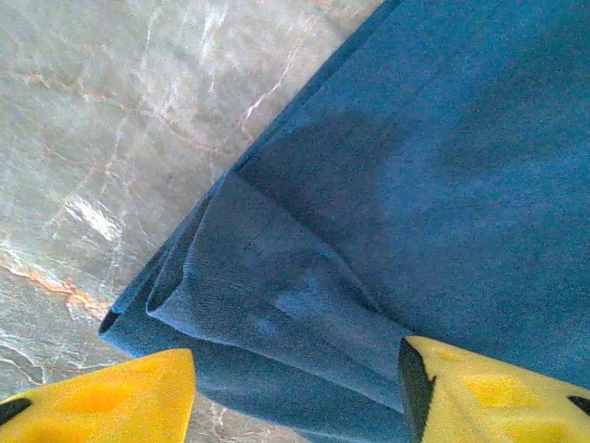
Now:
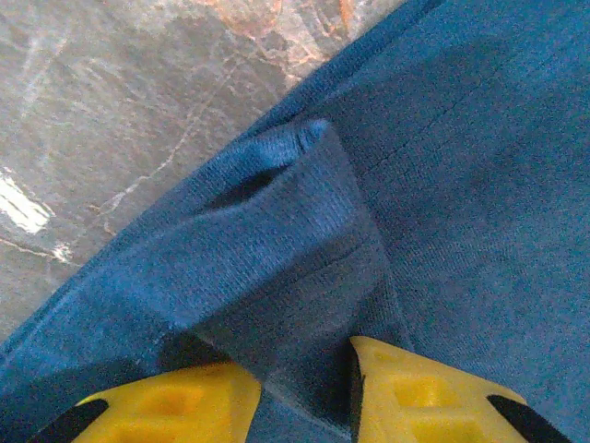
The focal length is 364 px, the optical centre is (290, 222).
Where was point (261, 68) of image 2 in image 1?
[329, 21]
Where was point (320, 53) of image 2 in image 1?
[364, 7]
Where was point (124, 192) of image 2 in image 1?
[254, 105]
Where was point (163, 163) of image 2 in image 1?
[275, 86]
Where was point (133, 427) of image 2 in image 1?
on the gripper
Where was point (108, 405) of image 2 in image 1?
on the gripper
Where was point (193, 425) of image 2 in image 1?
on the gripper
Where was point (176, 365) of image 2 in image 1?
on the gripper
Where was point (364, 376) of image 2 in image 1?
on the gripper
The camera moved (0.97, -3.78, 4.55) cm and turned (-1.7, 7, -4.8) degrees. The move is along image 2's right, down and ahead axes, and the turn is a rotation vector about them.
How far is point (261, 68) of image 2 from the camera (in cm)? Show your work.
Match in image 1: (329, 21)
Lens distortion: small
With the camera's turn undone = (329, 21) rotated by (1.7, -7, 4.8) degrees = (302, 11)
Disparity in y = 11 - 68 = -57 px
Pixels from centre = 11 - 222 = -211 px
Depth = (focal length · move down - pixels from centre · move ahead) / disparity = (364 · (-3.78) - (-211) · 4.55) / (-57) = (-1375.92 - (-960.05)) / (-57) = -415.87 / (-57) = 7.3 cm
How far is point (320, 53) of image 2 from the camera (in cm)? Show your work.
Match in image 1: (364, 7)
Lens distortion: small
With the camera's turn undone = (364, 7) rotated by (1.7, -7, 4.8) degrees = (338, 2)
Disparity in y = 2 - 53 = -51 px
Pixels from centre = 2 - 222 = -220 px
Depth = (focal length · move down - pixels from centre · move ahead) / disparity = (364 · (-3.78) - (-220) · 4.55) / (-51) = (-1375.92 - (-1001)) / (-51) = -374.92 / (-51) = 7.4 cm
